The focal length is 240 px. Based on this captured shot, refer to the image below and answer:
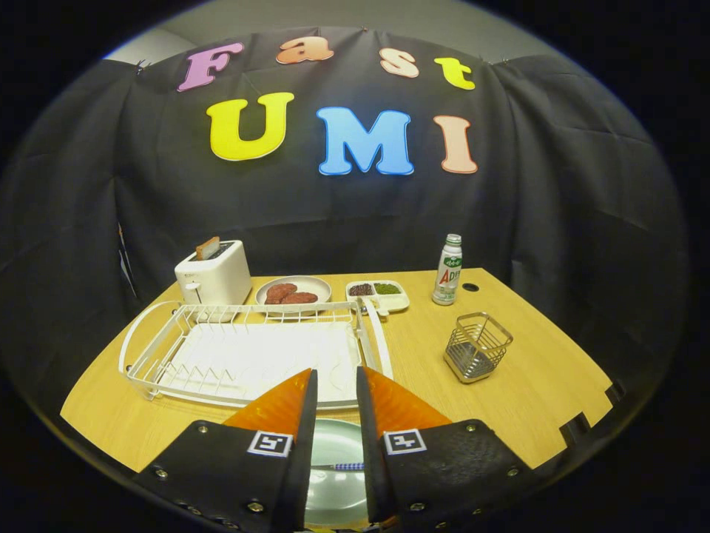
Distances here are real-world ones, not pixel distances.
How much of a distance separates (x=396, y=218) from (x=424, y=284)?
322mm

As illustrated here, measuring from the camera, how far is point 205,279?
46.1 centimetres

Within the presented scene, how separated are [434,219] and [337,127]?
55.0 cm

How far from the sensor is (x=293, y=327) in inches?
19.70

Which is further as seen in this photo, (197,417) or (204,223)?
(204,223)

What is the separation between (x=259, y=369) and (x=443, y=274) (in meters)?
0.489

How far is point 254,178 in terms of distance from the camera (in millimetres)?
741

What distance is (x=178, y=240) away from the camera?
735mm

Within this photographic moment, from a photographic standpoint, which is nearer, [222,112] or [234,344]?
[234,344]

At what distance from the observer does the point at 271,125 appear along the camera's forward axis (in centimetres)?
68.5

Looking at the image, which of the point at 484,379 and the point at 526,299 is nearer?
the point at 484,379

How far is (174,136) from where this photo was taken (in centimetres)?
58.6

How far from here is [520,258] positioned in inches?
36.12

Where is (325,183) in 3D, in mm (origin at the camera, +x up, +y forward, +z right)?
(338, 805, -99)

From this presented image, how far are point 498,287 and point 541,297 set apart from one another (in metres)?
0.336

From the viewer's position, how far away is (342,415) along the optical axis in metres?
0.290

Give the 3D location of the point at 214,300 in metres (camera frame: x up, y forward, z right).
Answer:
(-0.086, 0.485, -0.320)

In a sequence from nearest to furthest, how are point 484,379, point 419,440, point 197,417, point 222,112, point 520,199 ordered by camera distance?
1. point 419,440
2. point 197,417
3. point 484,379
4. point 222,112
5. point 520,199

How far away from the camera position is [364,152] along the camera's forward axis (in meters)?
0.788

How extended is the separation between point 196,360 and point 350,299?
0.416m

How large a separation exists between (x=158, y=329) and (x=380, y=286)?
635mm

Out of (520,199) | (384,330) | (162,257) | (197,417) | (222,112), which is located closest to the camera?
(197,417)

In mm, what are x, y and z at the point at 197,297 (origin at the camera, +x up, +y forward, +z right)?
(-79, 463, -355)
